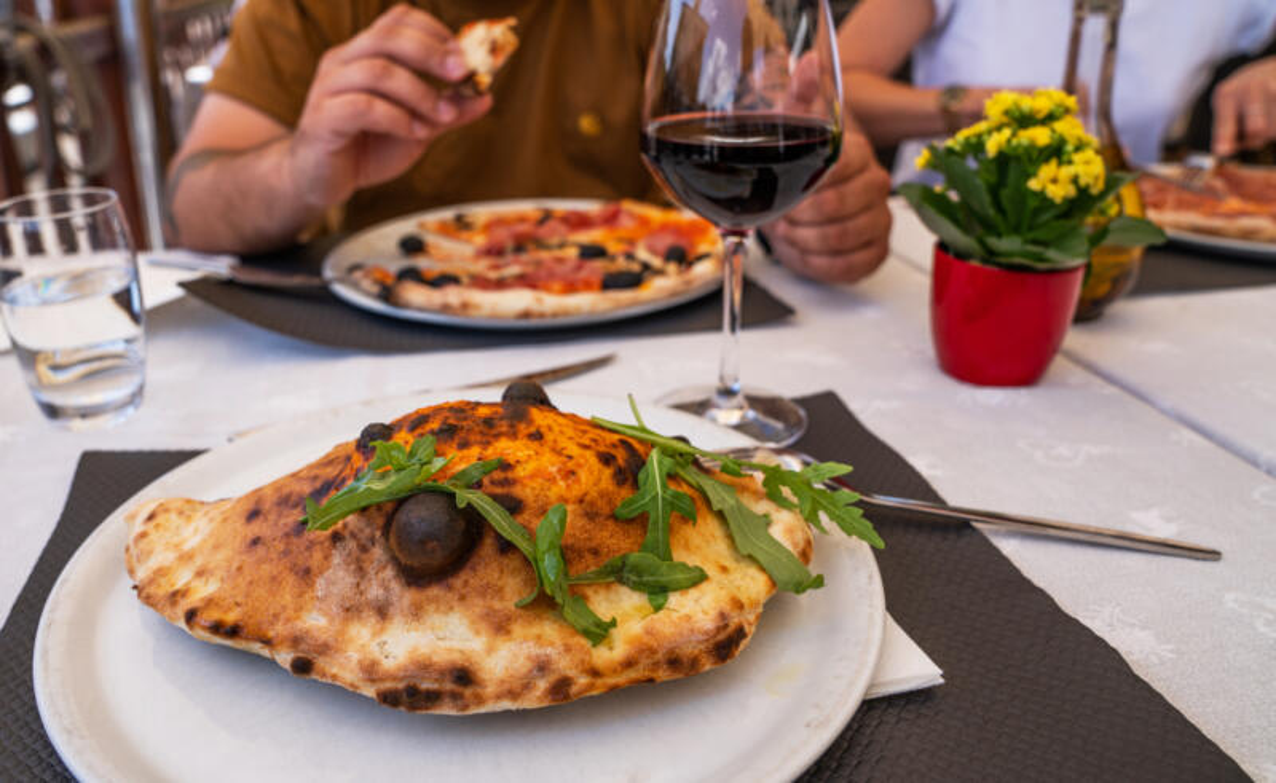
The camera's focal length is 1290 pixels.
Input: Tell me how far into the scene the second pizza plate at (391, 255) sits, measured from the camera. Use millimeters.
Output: 855 mm
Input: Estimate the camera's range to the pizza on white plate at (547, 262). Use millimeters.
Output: 831 mm
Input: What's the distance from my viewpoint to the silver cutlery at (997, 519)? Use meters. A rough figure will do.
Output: 0.53 m
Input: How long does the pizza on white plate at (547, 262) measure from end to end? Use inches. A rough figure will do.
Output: 10 in
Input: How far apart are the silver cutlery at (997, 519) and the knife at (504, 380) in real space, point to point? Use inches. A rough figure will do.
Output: 10 in
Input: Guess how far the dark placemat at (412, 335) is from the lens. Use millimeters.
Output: 727 mm
